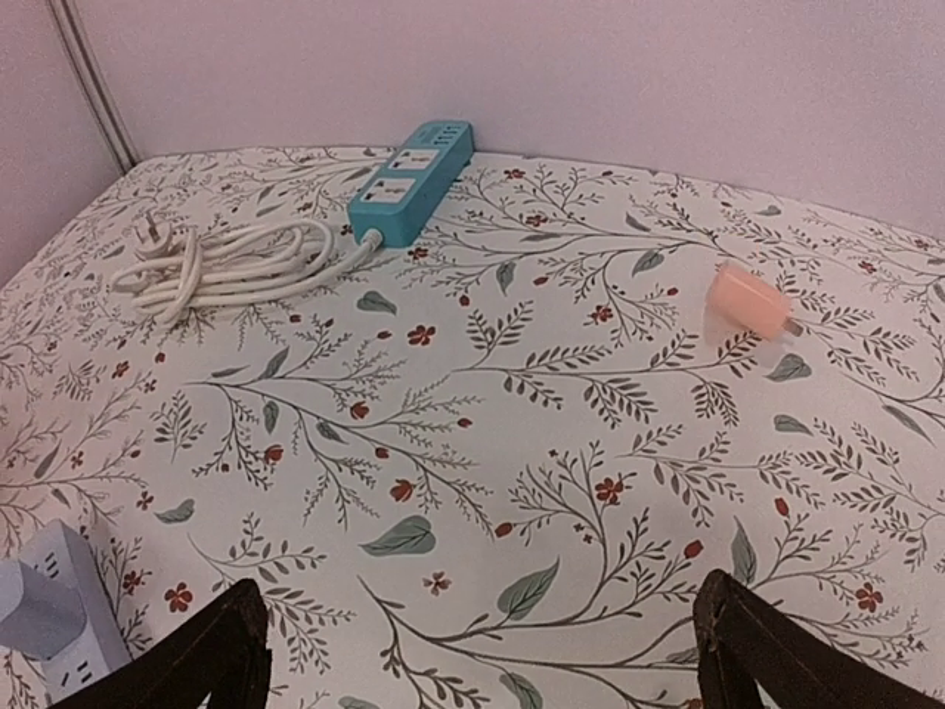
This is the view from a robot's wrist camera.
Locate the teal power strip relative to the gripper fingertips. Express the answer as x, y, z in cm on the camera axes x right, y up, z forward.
(-5.2, 17.0, 26.2)

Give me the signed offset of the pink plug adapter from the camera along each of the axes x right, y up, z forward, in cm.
(15.2, 3.2, 26.1)

